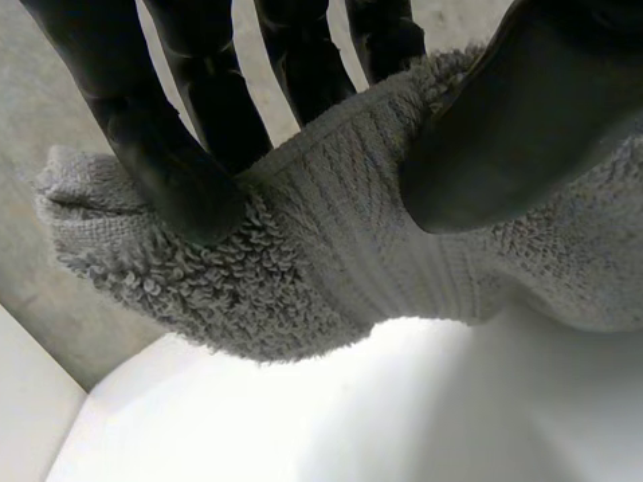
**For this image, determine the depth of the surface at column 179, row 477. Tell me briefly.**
Estimated at 37.6cm.

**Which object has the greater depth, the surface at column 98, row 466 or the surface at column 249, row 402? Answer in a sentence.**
I'd go with the surface at column 98, row 466.

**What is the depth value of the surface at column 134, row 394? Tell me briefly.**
58.1cm.

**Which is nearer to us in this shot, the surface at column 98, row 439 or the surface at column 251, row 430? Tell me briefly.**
the surface at column 251, row 430

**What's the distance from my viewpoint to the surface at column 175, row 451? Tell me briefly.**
Maybe 41.1cm.

